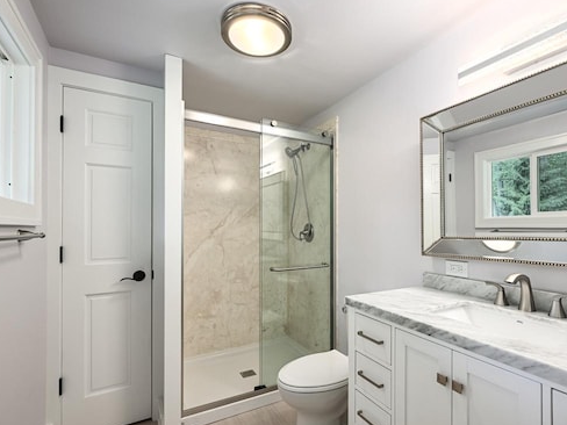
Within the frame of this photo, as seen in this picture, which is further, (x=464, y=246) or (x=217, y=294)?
(x=217, y=294)

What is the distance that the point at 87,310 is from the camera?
1.97m

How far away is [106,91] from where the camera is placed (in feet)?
6.76

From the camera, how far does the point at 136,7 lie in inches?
61.7

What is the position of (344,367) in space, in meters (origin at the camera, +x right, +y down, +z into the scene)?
(0.37, 0.93, 1.75)

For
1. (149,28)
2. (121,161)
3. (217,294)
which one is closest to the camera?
(149,28)

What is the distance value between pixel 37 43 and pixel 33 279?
1.22 metres

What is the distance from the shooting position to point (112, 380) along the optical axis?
2005 mm

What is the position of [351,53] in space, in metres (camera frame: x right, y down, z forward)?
(0.42, -0.95, 1.84)

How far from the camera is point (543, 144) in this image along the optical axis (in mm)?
1207

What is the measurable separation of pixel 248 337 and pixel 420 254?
2118 mm

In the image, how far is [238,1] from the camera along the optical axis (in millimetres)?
1478

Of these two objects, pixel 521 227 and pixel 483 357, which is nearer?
pixel 483 357

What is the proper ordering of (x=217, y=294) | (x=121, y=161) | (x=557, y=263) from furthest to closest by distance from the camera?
(x=217, y=294) > (x=121, y=161) > (x=557, y=263)

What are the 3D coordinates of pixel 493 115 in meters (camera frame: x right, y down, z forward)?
(0.99, -0.46, 1.37)

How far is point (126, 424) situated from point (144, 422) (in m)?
0.11

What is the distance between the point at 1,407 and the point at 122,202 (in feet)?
3.84

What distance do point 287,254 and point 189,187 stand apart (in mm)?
1223

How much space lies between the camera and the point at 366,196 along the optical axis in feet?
7.01

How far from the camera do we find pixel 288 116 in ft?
9.57

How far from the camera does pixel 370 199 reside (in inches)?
83.0

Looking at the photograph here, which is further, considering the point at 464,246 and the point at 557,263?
the point at 464,246

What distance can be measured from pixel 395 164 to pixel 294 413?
1835 mm
